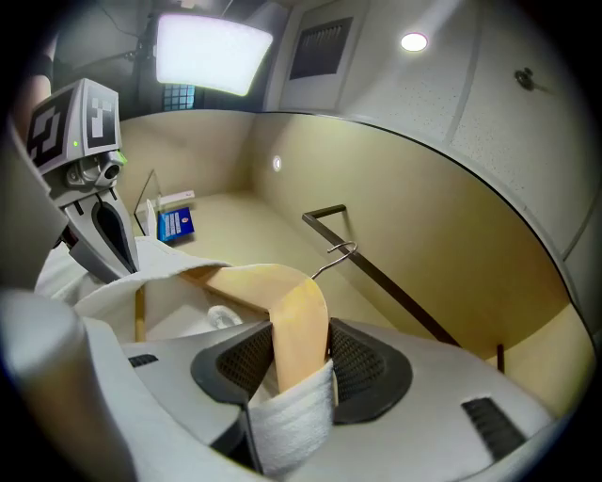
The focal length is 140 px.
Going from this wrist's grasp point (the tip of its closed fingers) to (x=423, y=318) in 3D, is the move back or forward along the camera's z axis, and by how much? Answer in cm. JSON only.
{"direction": "forward", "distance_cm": 10.5}

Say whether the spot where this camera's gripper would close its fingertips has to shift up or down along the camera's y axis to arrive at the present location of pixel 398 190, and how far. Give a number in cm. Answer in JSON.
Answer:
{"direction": "up", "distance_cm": 20.3}

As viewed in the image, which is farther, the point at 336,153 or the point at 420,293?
the point at 336,153

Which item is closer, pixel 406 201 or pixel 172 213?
pixel 406 201

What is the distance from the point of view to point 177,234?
1.678ft

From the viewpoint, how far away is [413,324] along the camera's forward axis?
41.1 cm

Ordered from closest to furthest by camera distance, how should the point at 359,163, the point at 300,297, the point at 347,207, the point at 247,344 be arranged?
the point at 247,344 < the point at 300,297 < the point at 359,163 < the point at 347,207

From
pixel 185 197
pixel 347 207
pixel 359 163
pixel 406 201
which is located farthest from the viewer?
pixel 185 197

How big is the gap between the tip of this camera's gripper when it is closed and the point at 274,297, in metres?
0.018

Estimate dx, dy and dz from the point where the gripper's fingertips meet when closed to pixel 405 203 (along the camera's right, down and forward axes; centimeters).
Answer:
(30.4, -16.3, 24.7)

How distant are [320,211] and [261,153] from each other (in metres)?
0.698

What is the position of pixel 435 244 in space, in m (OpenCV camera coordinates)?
(0.375, 0.007, 0.316)

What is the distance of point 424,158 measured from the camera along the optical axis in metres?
0.268

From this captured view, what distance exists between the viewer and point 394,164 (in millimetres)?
338

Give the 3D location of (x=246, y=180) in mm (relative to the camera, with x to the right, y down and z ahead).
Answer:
(-446, -485, 1025)

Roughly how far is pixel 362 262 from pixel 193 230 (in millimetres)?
696

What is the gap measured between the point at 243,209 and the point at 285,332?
0.867 meters

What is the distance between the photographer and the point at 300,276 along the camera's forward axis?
0.377 feet

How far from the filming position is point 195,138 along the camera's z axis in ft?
2.002

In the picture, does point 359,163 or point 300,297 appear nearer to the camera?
point 300,297

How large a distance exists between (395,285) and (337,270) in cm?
37.5

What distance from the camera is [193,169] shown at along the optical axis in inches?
28.06

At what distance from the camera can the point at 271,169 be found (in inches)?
31.51

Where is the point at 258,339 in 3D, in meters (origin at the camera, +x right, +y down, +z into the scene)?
(-0.029, 0.062, 0.077)

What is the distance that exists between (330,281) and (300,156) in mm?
580

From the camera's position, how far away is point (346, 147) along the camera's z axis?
16.96 inches

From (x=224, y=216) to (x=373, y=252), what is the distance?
0.775 meters
